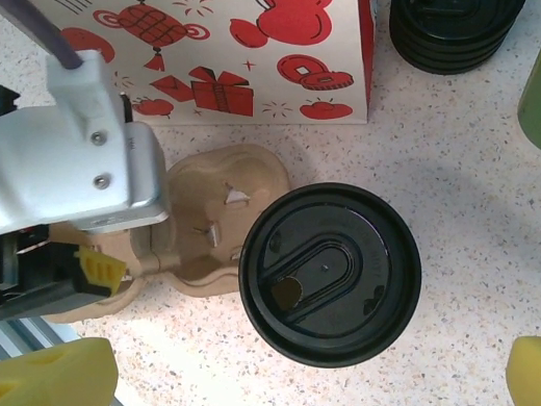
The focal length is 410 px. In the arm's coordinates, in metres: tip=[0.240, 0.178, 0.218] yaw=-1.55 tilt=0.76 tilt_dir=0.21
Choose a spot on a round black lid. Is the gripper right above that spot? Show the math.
Round black lid: at (331, 273)
Spot straight below the gripper: (346, 341)
Gap right in the picture: about -0.005 m
Gap up in the picture: about 0.031 m
Picture right, in the arm's axes = (cos(yaw), sin(yaw)) = (cos(-1.55), sin(-1.55)) = (0.021, -1.000)
Picture up, in the arm's axes = (-sin(yaw), cos(yaw)) = (1.000, 0.021)
Move = gap right * picture right + gap up * picture up = -0.005 * (0.021, -1.000) + 0.031 * (1.000, 0.021) = (0.031, 0.006) m
Goal = tip + move = (0.240, 0.178) + (0.031, 0.006) = (0.271, 0.184) m
Length of the move = sqrt(0.031^2 + 0.006^2) = 0.032 m
Lined up (within 0.02 m)? 0.032 >= 0.02, so no
